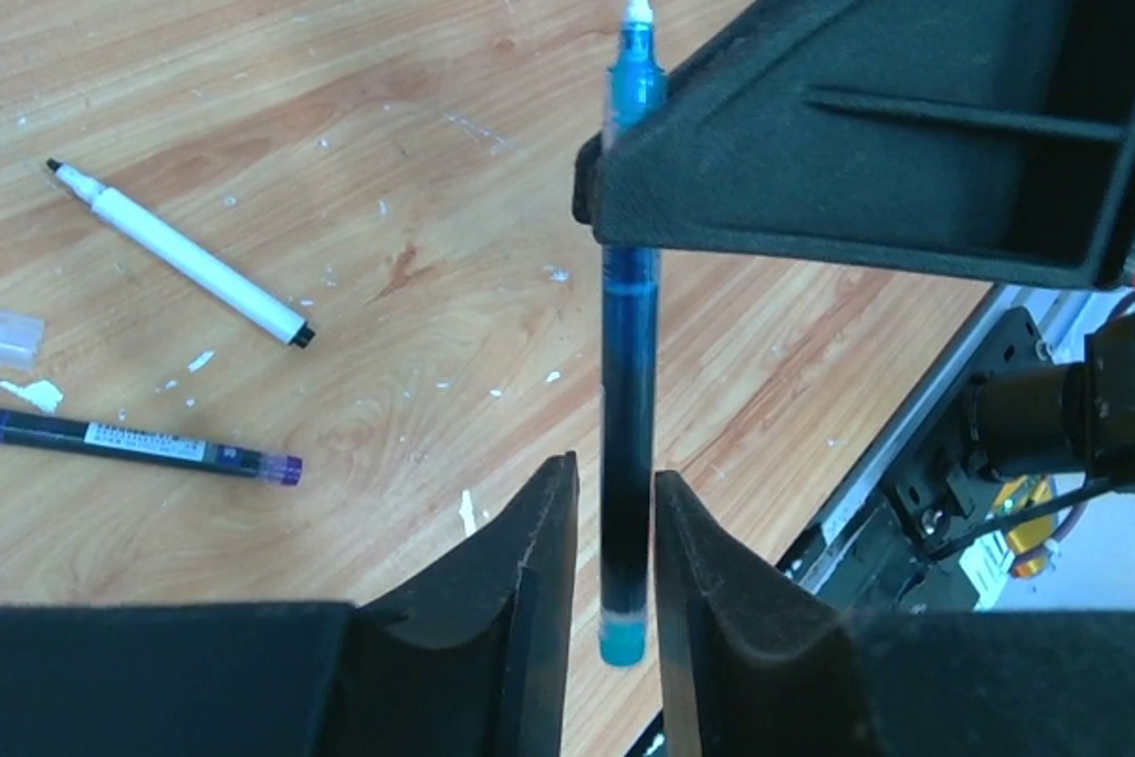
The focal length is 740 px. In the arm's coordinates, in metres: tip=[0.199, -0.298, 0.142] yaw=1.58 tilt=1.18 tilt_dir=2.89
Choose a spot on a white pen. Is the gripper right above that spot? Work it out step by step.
White pen: pixel (110, 204)
Where the gripper would land: (410, 508)
Offset right in the picture: about -0.101 m
Offset up in the picture: about 0.082 m
Picture right, in the arm's axes = (cos(yaw), sin(yaw)) = (cos(1.58), sin(1.58)) = (-0.009, 1.000)
Picture up, in the arm's axes = (-sin(yaw), cos(yaw)) = (-1.000, -0.009)
Move = offset right * picture right + offset up * picture up = -0.101 * (-0.009, 1.000) + 0.082 * (-1.000, -0.009) = (-0.081, -0.102) m
Target = tip + move = (0.199, -0.298) + (-0.081, -0.102) = (0.118, -0.400) m
Length of the move = sqrt((-0.081)^2 + (-0.102)^2) = 0.130 m
Lined up (within 0.02 m)? 0.130 >= 0.02, so no
